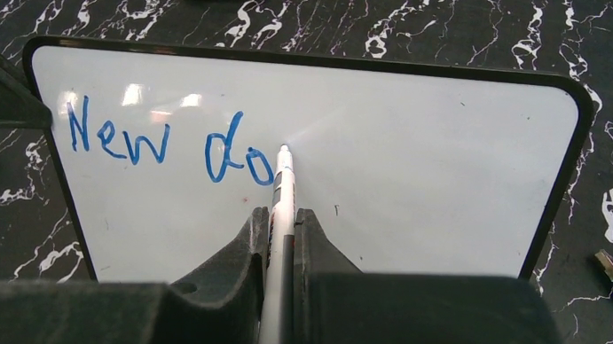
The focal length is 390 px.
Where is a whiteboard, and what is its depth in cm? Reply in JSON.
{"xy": [430, 151], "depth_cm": 19.4}
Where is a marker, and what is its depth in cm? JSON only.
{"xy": [281, 270], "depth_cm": 10.0}
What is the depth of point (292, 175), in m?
0.18
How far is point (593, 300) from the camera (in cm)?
29.6
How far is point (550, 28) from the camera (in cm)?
42.1
